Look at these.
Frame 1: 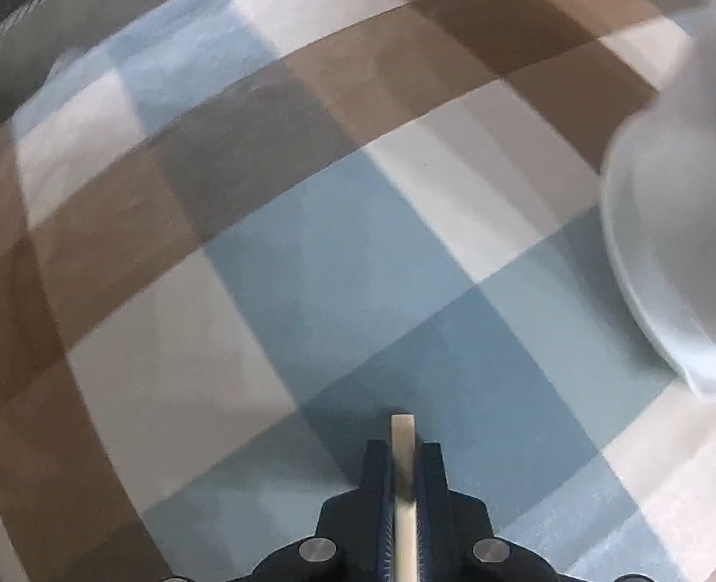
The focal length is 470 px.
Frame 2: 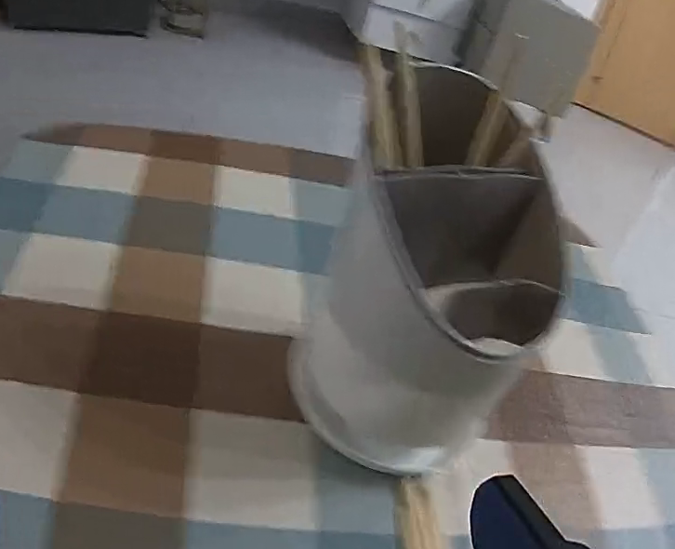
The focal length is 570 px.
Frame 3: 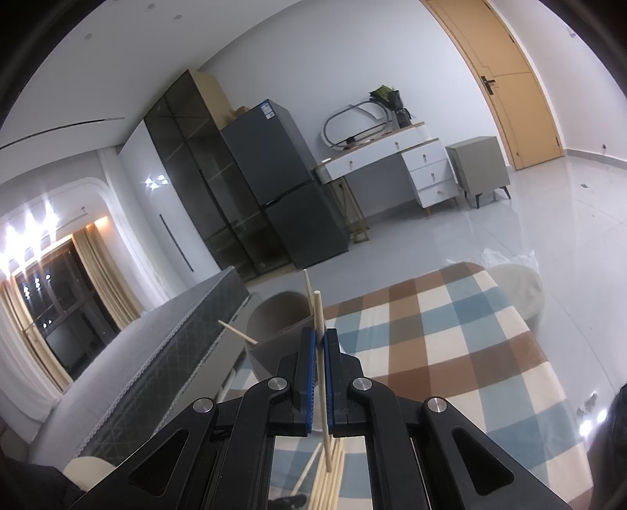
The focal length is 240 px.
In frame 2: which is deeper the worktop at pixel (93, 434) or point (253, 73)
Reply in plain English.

I think point (253, 73).

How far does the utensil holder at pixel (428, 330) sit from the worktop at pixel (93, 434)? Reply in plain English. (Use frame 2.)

Best guess: 6.6 inches.

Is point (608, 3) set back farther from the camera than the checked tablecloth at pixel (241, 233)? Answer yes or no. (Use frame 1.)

yes

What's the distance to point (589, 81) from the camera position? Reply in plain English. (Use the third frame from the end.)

Roughly 6.4 inches.

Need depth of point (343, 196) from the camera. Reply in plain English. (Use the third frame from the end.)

Looks like 5.9 inches.

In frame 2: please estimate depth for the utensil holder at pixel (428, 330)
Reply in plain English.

It's roughly 8.8 inches from the lens.

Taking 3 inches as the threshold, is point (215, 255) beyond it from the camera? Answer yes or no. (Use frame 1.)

yes

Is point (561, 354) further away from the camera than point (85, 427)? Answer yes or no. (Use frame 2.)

yes

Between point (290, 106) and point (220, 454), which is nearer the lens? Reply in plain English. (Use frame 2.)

I'd say point (220, 454).

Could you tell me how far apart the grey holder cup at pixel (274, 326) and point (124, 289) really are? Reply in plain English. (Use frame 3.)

They're about 152.8 inches apart.

